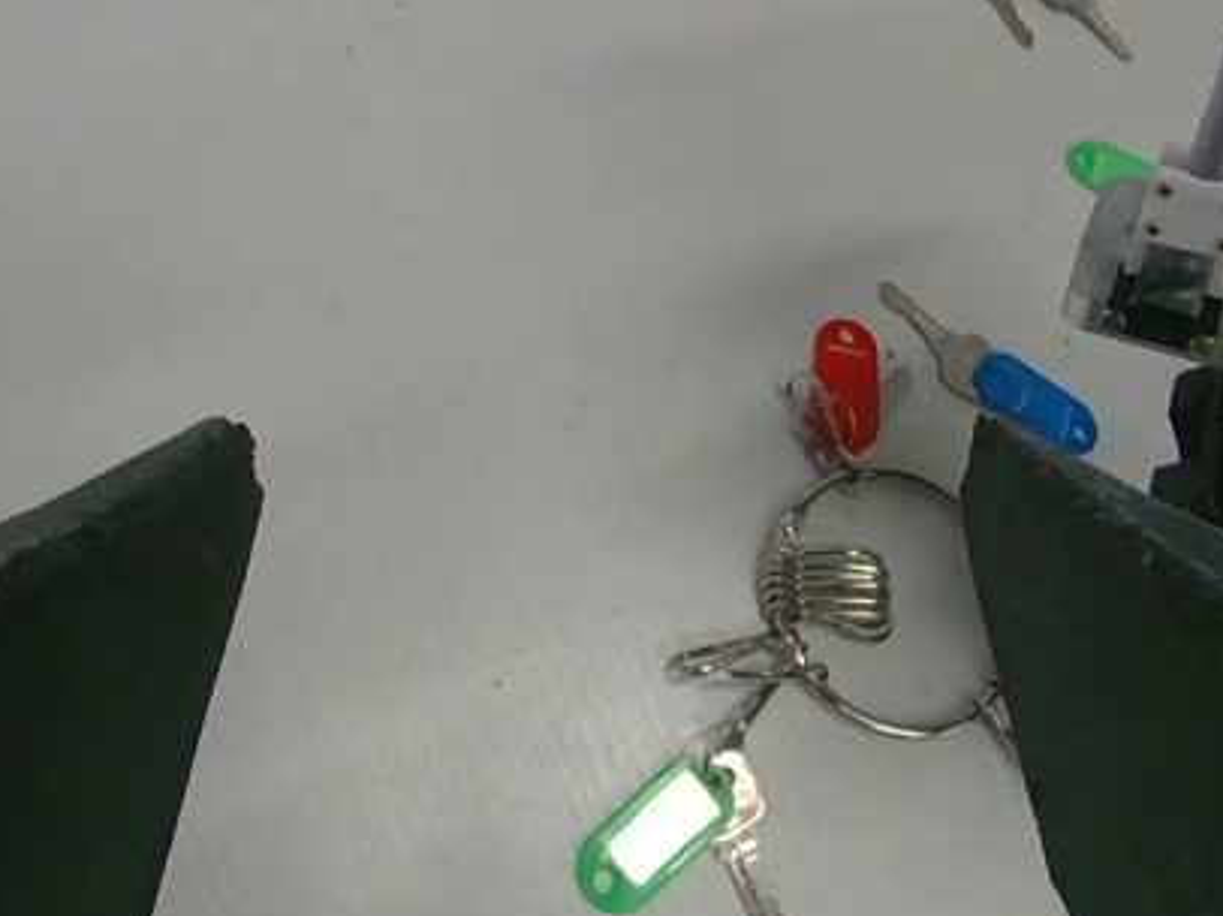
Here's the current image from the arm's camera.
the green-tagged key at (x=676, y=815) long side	4.8cm.
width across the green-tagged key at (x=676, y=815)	2.4cm.
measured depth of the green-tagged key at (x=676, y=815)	31.7cm.
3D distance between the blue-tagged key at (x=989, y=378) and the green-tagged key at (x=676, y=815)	18.0cm.
